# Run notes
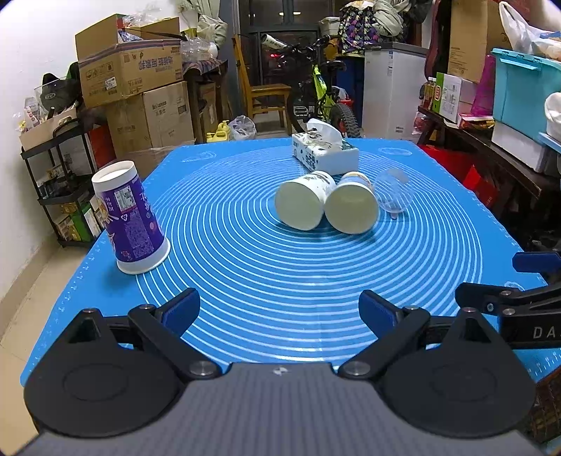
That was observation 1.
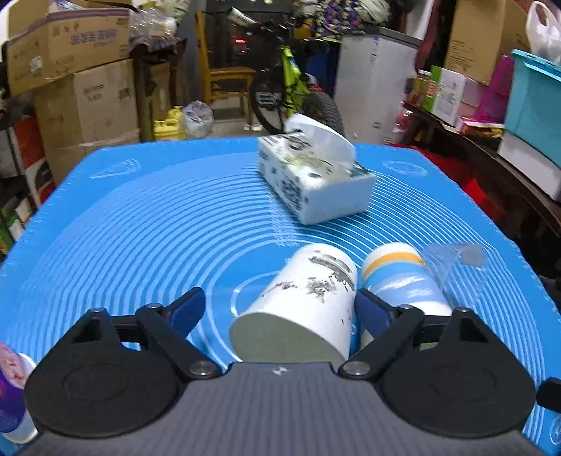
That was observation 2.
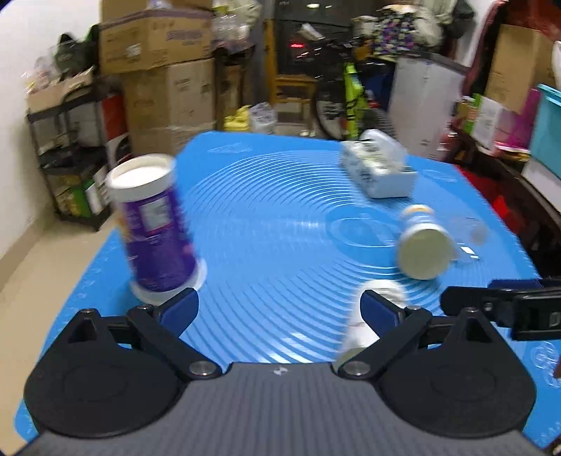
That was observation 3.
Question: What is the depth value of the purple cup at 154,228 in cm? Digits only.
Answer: 18.8

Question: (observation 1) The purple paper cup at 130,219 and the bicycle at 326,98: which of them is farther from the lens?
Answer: bicycle

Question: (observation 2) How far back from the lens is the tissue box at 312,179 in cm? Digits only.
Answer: 25.0

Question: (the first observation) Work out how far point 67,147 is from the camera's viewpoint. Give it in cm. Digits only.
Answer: 87.7

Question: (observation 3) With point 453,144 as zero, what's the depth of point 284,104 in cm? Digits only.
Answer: 133.8

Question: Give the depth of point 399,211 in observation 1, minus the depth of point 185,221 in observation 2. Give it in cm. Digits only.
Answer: 10.8

